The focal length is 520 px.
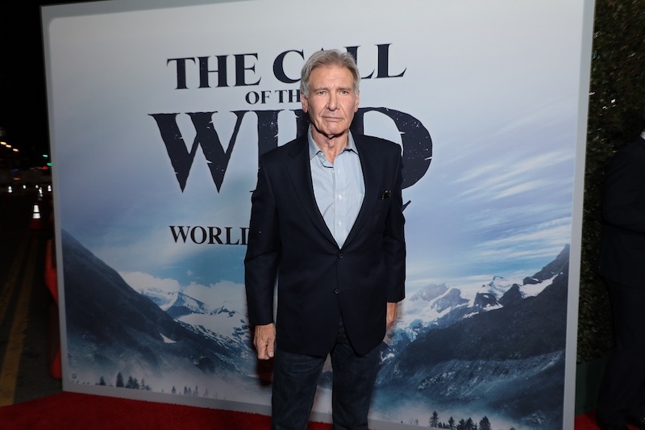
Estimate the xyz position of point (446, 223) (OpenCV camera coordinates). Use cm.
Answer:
(67, 4, 279)

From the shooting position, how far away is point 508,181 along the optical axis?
269 centimetres

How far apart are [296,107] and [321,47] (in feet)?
1.16

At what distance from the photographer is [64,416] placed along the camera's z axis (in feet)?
10.4

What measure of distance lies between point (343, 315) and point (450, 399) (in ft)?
4.18

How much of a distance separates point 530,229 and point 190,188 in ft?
6.37

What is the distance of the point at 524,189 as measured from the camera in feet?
8.76

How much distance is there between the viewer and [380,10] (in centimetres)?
272

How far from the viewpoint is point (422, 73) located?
272 centimetres

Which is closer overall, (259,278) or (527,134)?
(259,278)

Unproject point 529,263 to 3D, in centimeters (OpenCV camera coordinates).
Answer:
(108, 25, 270)

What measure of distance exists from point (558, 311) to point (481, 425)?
0.77 m

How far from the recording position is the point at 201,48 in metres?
3.01

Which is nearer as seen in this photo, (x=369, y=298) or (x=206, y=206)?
(x=369, y=298)

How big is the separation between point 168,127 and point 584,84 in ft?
7.51

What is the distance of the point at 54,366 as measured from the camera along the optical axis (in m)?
3.64

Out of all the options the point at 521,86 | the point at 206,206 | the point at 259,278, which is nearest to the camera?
the point at 259,278

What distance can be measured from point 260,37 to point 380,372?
6.63 feet

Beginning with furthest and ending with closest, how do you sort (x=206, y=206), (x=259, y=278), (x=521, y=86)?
(x=206, y=206)
(x=521, y=86)
(x=259, y=278)

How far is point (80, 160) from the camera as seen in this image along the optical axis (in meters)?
3.32

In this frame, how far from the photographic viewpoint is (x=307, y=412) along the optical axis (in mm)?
2166

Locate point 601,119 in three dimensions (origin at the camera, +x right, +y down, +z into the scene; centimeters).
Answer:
(162, -55, 299)
